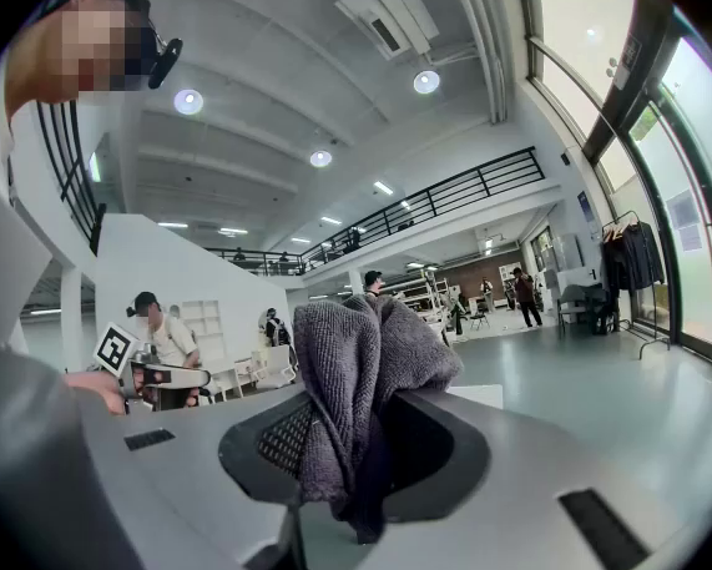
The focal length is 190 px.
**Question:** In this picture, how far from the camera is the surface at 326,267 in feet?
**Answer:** 19.3

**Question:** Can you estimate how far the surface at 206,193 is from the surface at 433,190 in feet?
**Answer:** 23.2

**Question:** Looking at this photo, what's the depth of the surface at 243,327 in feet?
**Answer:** 11.4

